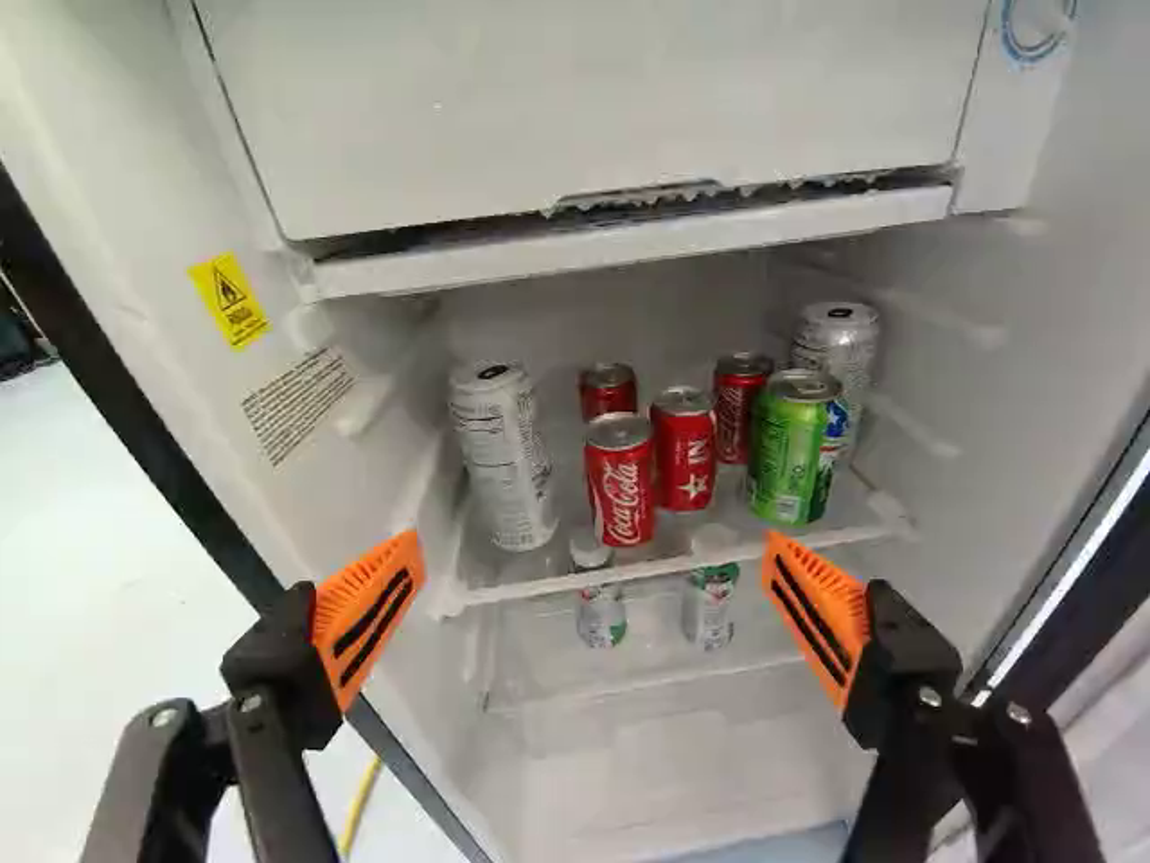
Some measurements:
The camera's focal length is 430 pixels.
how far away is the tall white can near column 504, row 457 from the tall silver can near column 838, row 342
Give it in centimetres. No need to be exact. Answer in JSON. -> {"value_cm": 27}
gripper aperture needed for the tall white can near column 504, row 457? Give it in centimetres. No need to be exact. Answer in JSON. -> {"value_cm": 6}
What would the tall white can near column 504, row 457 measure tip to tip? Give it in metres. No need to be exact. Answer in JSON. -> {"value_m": 0.15}
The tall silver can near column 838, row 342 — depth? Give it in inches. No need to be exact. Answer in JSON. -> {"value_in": 13}
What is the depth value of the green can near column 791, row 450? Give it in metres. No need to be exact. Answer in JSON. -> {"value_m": 0.32}
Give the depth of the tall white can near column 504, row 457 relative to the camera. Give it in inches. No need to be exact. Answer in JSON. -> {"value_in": 12}
